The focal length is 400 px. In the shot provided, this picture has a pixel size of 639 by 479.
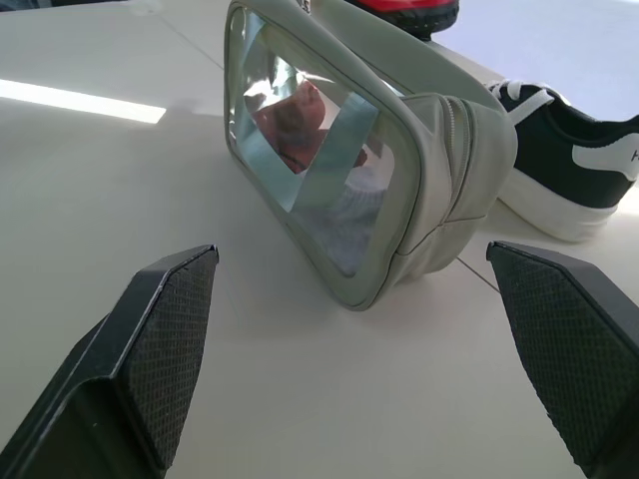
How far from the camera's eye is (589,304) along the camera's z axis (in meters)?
0.065

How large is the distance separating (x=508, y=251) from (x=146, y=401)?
0.082 meters

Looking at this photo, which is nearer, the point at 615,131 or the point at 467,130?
the point at 467,130

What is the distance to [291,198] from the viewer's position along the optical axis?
29.6cm

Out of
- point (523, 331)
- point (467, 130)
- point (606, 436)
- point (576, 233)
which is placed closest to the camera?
point (606, 436)

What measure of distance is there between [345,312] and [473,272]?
11.9 centimetres

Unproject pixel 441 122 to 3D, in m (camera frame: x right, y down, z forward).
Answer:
(0.067, -0.061, 0.206)

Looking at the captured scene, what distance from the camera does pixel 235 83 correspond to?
1.100ft

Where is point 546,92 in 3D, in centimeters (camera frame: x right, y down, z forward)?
(20.8, -13.2, 34.9)

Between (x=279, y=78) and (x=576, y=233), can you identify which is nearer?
(x=279, y=78)

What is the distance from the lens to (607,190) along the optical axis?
353 mm

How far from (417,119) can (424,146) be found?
0.62 inches

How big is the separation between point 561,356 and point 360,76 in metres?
0.173

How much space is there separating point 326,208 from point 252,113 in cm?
12.2

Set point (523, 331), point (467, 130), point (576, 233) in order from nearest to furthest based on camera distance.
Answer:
point (523, 331)
point (467, 130)
point (576, 233)

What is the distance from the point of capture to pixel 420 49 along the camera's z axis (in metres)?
0.253

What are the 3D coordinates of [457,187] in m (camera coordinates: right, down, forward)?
(0.080, -0.029, 0.220)

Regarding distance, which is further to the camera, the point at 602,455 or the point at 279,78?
the point at 279,78

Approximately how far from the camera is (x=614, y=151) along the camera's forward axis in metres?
0.326

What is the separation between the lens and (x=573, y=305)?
0.225 feet

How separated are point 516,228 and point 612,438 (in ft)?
1.148

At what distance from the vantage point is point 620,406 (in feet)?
0.196

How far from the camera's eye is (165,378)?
6.7 centimetres
